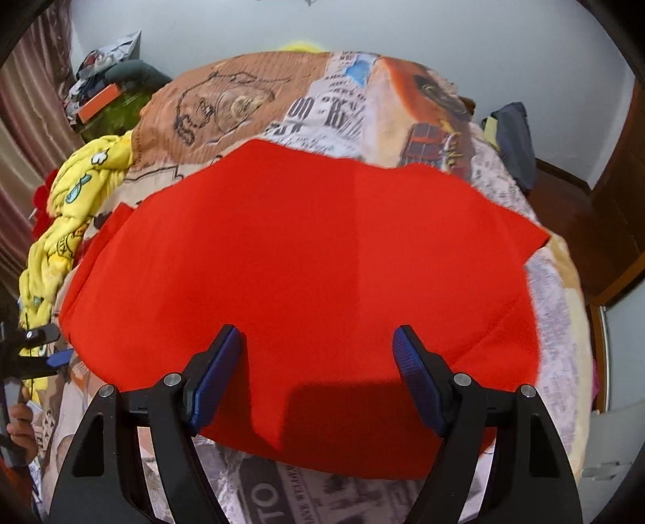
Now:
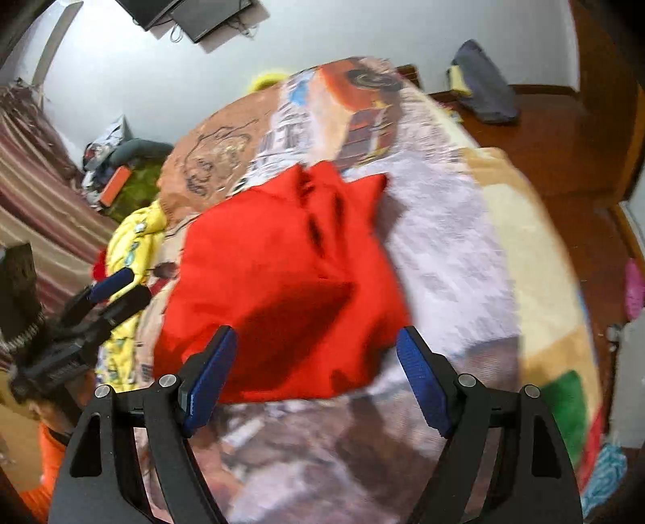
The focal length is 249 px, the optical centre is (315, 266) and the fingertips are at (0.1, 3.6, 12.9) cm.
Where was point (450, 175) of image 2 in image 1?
[541, 261]
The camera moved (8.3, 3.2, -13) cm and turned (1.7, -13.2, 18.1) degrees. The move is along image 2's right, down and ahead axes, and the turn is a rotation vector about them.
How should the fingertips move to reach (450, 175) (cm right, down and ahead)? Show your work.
In image 1: (541, 261)
Lens distortion: too large to triangulate
Depth ~ 24.5 cm
Right of the camera ~ 15.8 cm
Down from the camera ~ -10.6 cm
From the fingertips = (right, down, depth) - fingertips = (15.8, -10.6, 24.5) - (0.1, 3.6, 12.9) = (15.7, -14.2, 11.6) cm
Would the fingertips close on that exact spot? no
